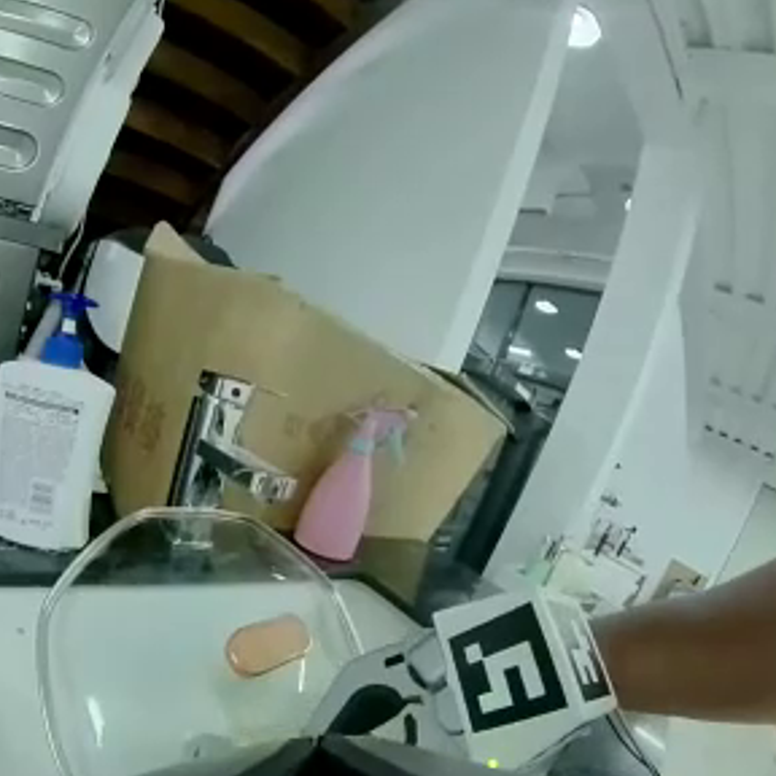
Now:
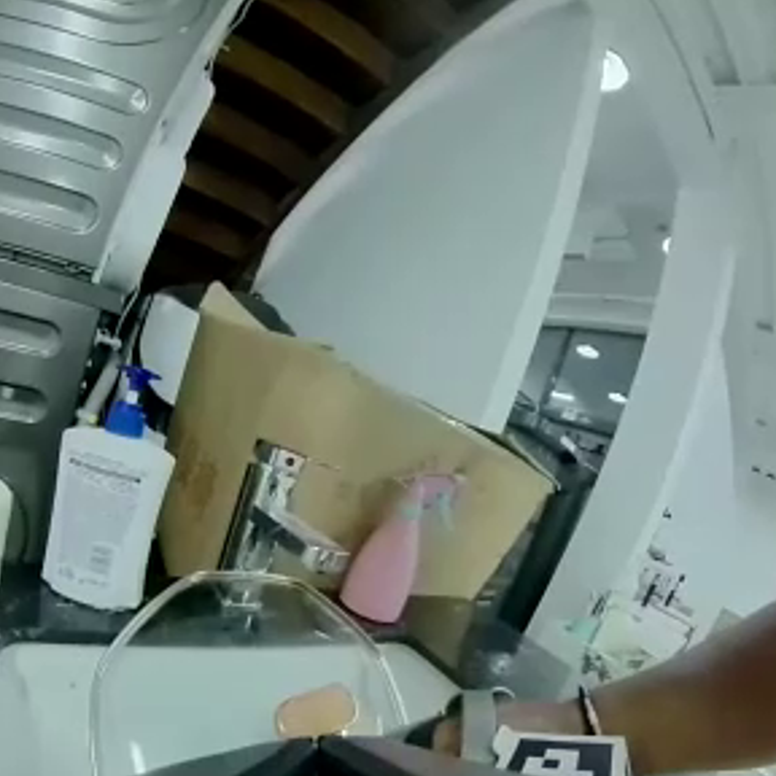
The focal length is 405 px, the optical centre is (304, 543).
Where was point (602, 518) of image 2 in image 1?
[555, 468]
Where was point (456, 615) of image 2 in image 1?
[412, 556]
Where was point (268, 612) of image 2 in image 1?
[221, 554]
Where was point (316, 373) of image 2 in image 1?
[263, 304]
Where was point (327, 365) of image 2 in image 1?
[274, 295]
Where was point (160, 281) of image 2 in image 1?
[105, 227]
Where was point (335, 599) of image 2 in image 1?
[289, 537]
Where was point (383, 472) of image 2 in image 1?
[335, 408]
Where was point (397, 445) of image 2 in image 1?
[348, 381]
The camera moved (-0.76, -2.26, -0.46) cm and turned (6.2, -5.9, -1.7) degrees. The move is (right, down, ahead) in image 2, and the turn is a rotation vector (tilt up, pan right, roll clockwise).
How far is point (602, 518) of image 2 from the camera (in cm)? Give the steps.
Match in image 1: (555, 468)
Lens distortion: too large to triangulate
Depth by eye ≈ 134.5 cm
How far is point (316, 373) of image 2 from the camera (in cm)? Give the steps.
Match in image 1: (263, 304)
Lens distortion: too large to triangulate
Depth by eye ≈ 43.2 cm
